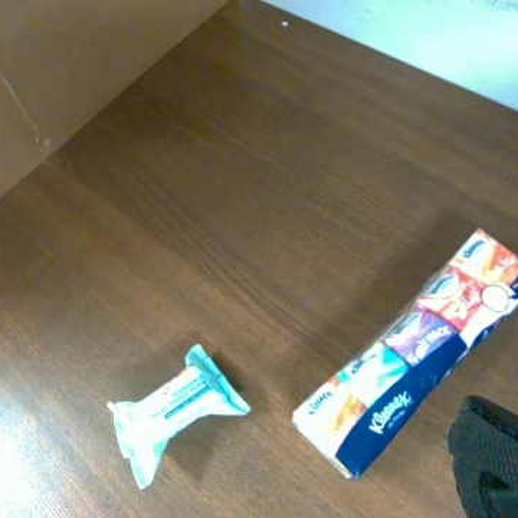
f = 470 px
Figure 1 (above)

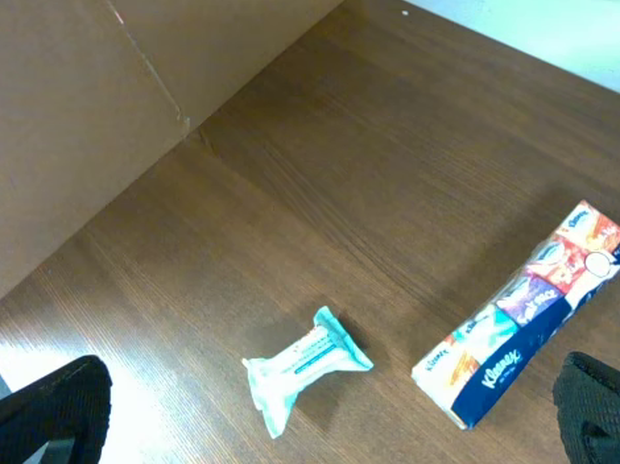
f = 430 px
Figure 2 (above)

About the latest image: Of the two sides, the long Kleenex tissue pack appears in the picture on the right.
